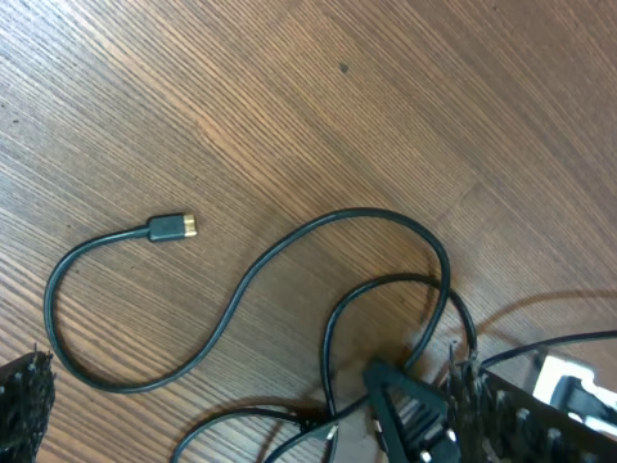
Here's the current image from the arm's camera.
- the connector at 169,226 left/right of gripper: Left
- the connector at 169,226 distance along gripper axis: 14.9 centimeters
